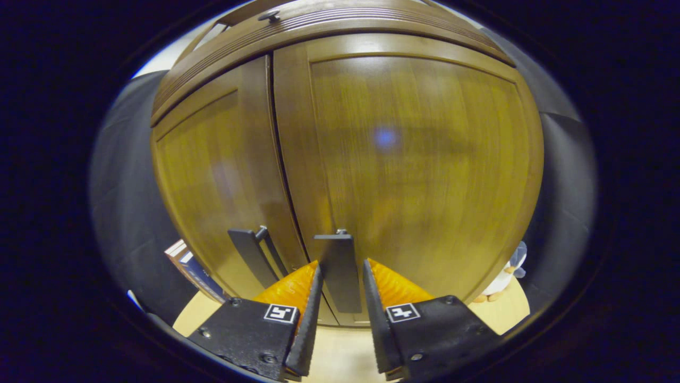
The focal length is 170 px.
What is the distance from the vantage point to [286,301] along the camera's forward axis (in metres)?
0.080

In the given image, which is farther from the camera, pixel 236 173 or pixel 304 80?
pixel 236 173

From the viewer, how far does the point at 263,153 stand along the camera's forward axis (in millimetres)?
124

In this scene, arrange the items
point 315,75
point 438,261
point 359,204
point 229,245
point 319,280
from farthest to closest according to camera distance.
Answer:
point 229,245
point 438,261
point 359,204
point 319,280
point 315,75

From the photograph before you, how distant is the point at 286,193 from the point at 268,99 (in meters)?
0.091

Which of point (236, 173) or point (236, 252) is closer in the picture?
point (236, 173)

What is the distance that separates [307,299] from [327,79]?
166 millimetres

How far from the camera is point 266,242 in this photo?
0.162 metres

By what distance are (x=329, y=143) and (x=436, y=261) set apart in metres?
0.180

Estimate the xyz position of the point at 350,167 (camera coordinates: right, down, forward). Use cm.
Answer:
(0.7, -2.3, 12.5)

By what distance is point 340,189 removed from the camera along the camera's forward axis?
13.3cm

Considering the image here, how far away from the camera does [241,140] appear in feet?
0.396

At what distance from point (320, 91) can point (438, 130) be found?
9.1 centimetres

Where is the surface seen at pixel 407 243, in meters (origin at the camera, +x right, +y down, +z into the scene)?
(0.065, 0.053, 0.151)

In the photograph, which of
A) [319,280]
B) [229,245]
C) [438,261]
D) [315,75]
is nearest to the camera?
[315,75]

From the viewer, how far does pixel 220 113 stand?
0.361ft

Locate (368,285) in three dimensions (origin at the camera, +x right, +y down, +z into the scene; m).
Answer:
(0.019, 0.071, 0.103)

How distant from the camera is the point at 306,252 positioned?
171 millimetres

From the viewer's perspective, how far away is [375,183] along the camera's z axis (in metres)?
0.128

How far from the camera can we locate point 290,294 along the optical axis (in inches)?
3.48

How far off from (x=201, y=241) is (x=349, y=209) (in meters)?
0.253
